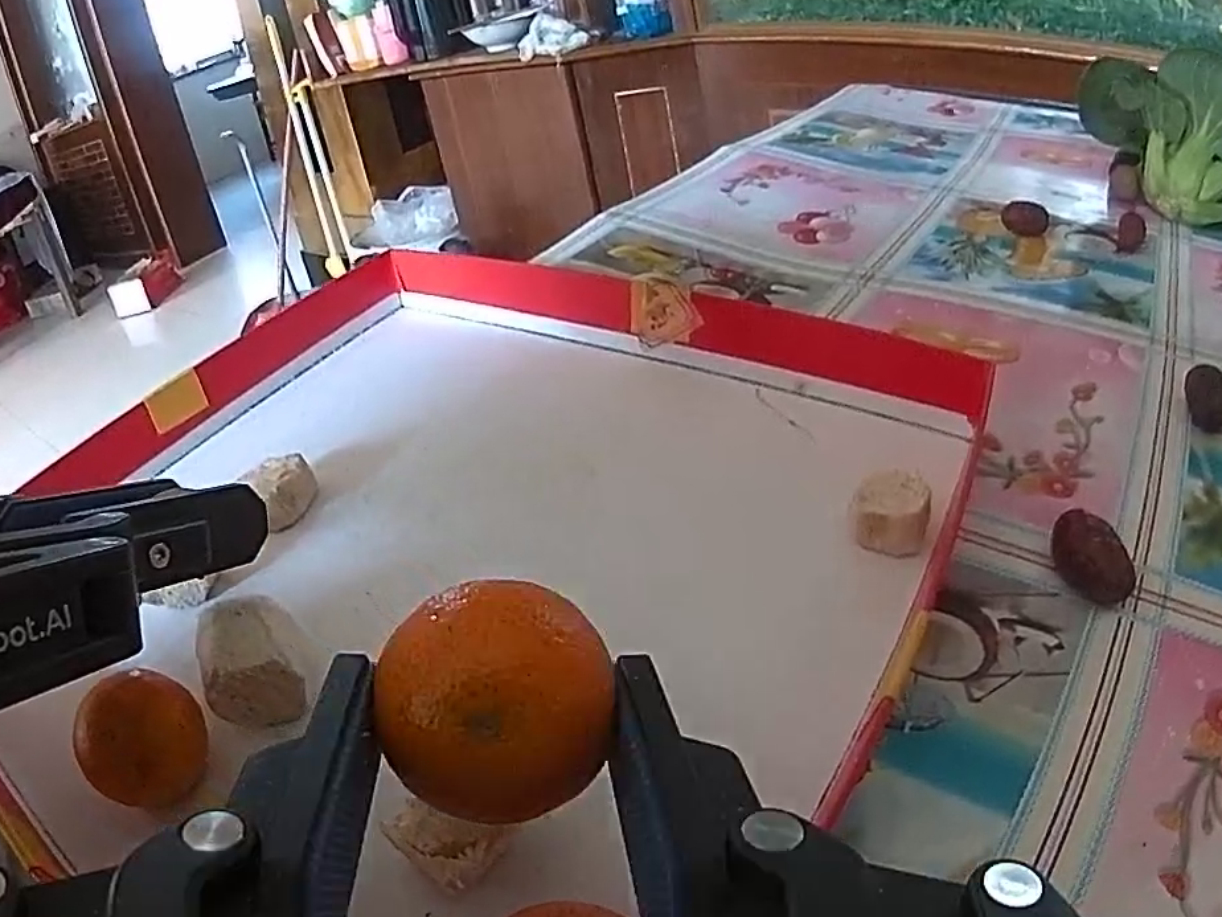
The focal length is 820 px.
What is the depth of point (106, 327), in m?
3.018
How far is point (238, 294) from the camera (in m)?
2.886
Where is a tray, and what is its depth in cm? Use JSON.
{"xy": [483, 421], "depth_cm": 28.2}
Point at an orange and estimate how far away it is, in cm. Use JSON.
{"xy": [497, 678], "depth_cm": 10.4}
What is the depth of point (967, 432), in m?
0.224
